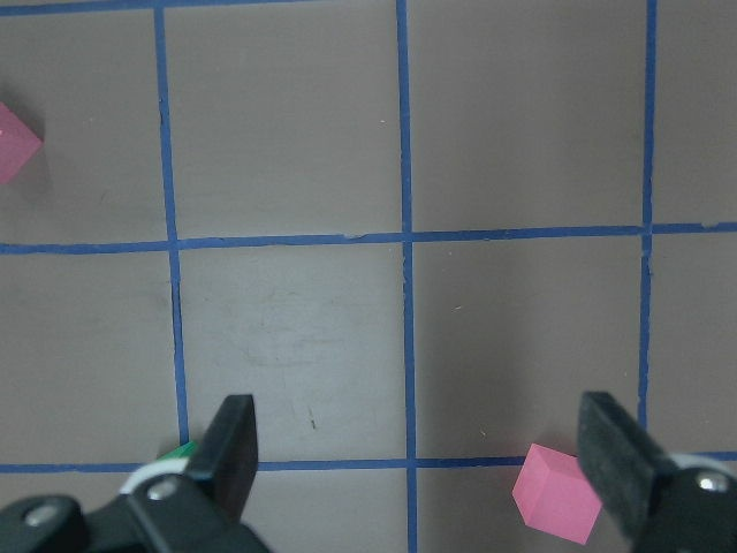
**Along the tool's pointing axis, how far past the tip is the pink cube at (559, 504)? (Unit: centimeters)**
30.3 cm

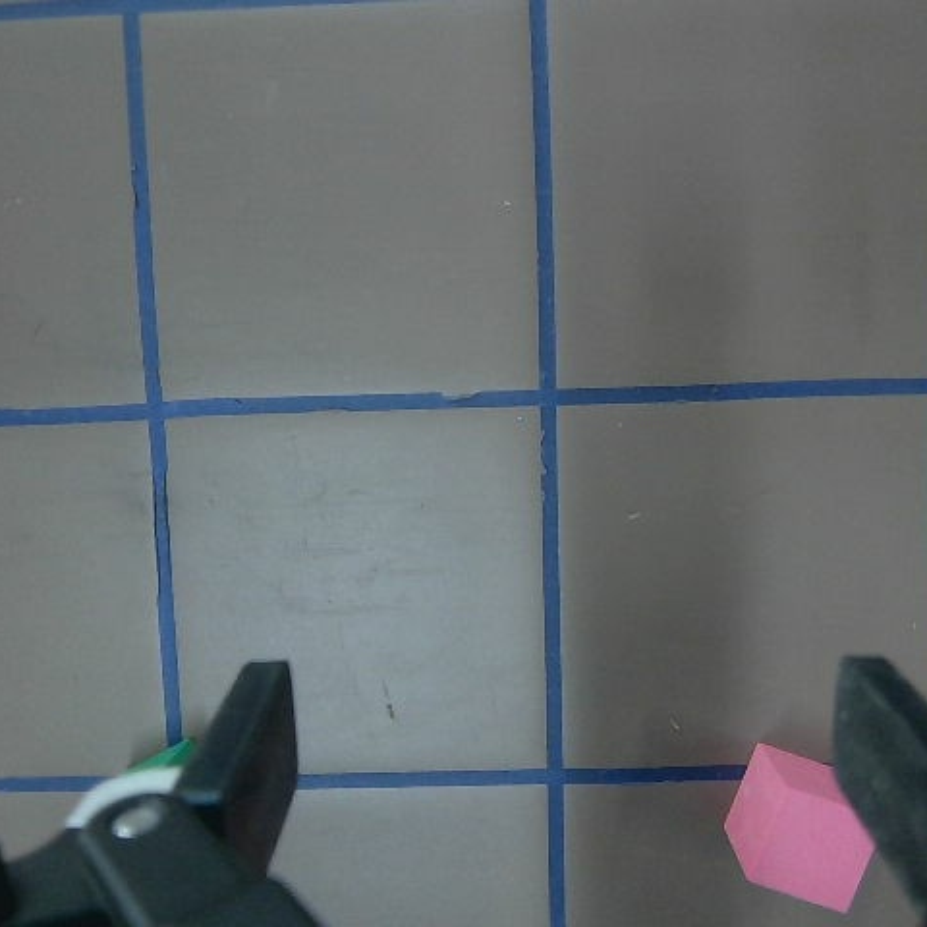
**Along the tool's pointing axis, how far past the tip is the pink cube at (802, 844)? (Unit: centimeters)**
30.3 cm

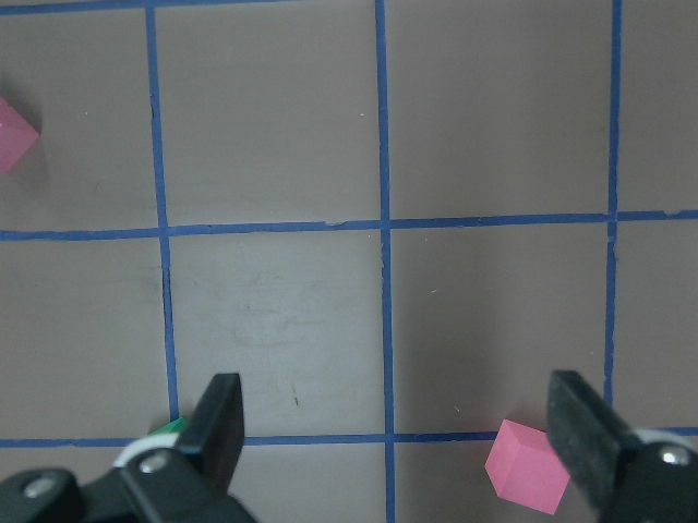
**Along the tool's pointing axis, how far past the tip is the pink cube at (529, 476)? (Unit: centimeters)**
30.3 cm

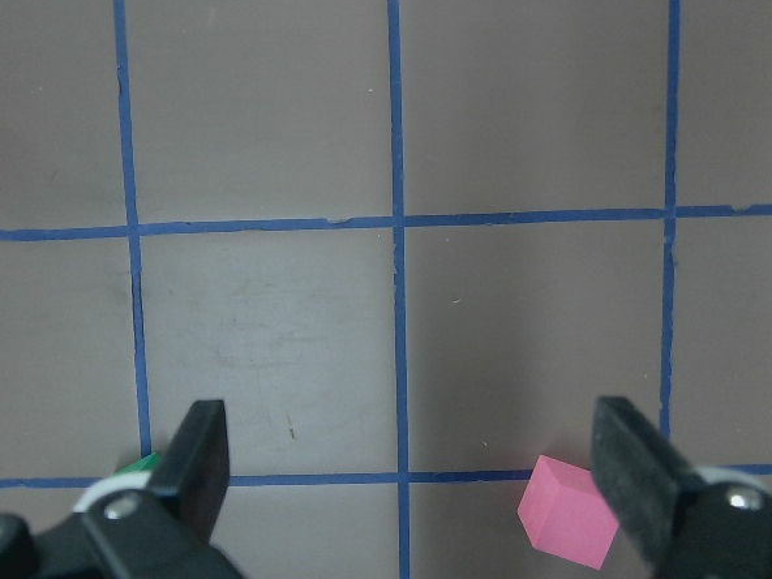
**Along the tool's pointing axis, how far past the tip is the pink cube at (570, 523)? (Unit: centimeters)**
30.3 cm

